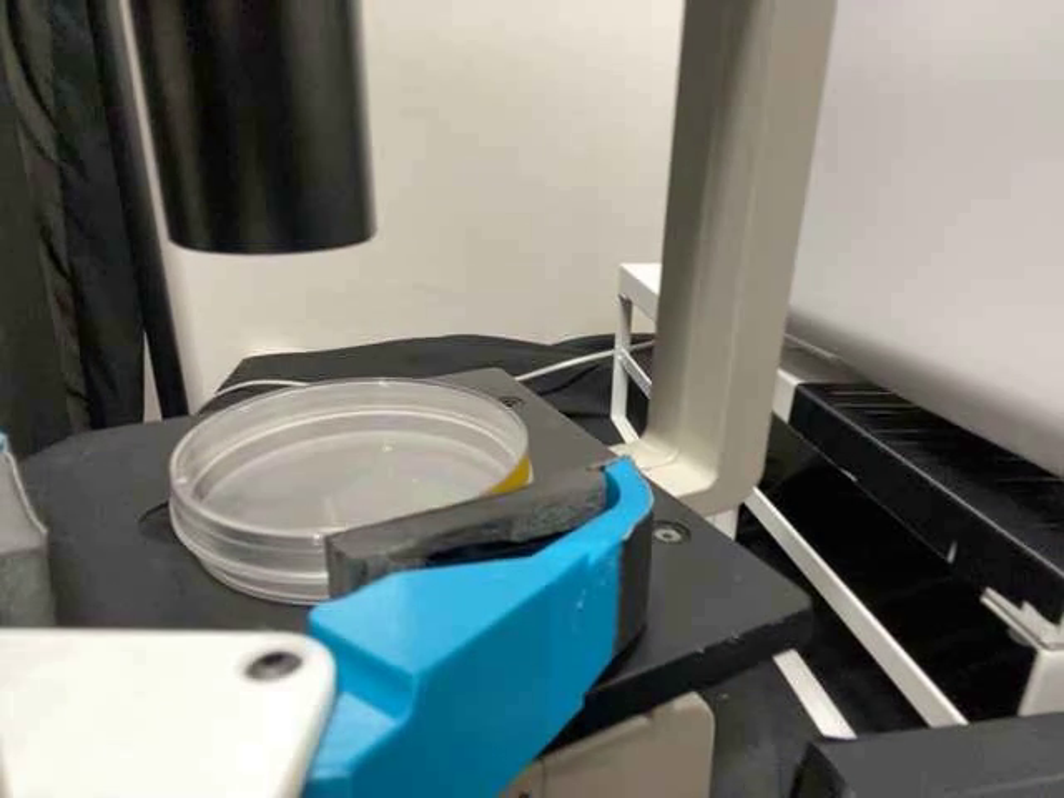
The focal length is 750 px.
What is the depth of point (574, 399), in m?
0.650
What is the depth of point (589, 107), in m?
0.773
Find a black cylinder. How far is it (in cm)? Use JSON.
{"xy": [253, 82], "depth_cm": 13.5}
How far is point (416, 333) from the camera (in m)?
0.826
